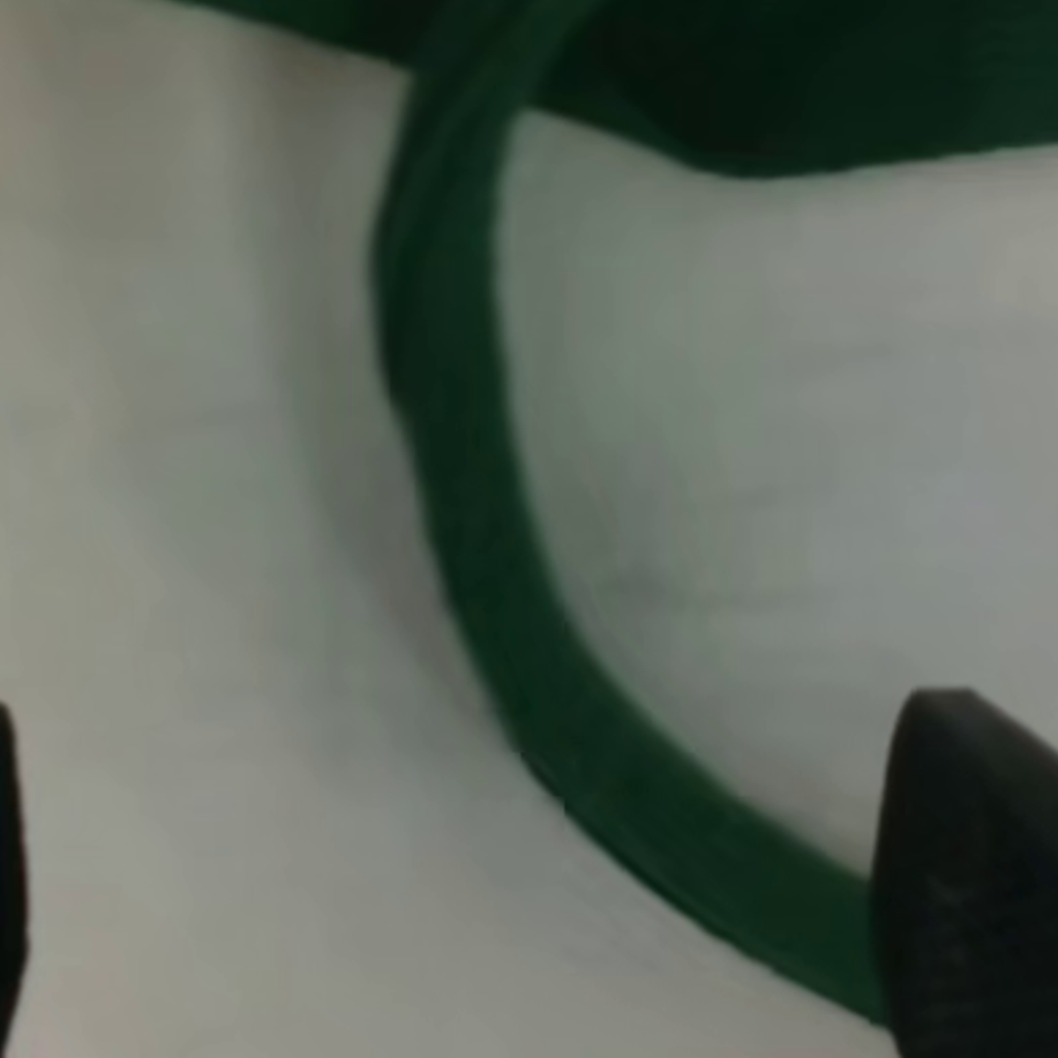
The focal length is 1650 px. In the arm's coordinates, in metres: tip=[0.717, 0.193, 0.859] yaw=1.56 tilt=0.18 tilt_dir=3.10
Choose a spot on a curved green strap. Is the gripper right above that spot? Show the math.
Curved green strap: pixel (456, 429)
Going straight down, the gripper lands at: (424, 475)
Gap right in the image ≈ 0.005 m
Gap up in the image ≈ 0.007 m
Image right, in the arm's axes = (cos(yaw), sin(yaw)) = (cos(1.56), sin(1.56)) = (0.011, 1.000)
Image up, in the arm's axes = (-sin(yaw), cos(yaw)) = (-1.000, 0.011)
Move = gap right * image right + gap up * image up = 0.005 * (0.011, 1.000) + 0.007 * (-1.000, 0.011) = (-0.007, 0.005) m
Target = tip + move = (0.717, 0.193) + (-0.007, 0.005) = (0.710, 0.198) m
Distance to move = sqrt((-0.007)^2 + 0.005^2) = 0.009 m
Lined up (within 0.02 m)? 0.009 < 0.02, so yes
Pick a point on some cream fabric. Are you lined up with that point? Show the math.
Cream fabric: pixel (148, 429)
Going straight down, the gripper lands at: (424, 475)
Gap right in the image ≈ -0.036 m
Gap up in the image ≈ 0.007 m
Image right, in the arm's axes = (cos(yaw), sin(yaw)) = (cos(1.56), sin(1.56)) = (0.011, 1.000)
Image up, in the arm's axes = (-sin(yaw), cos(yaw)) = (-1.000, 0.011)
Move = gap right * image right + gap up * image up = -0.036 * (0.011, 1.000) + 0.007 * (-1.000, 0.011) = (-0.007, -0.036) m
Target = tip + move = (0.717, 0.193) + (-0.007, -0.036) = (0.710, 0.157) m
Distance to move = sqrt((-0.007)^2 + (-0.036)^2) = 0.037 m
Lined up (within 0.02 m)? 0.037 >= 0.02, so no
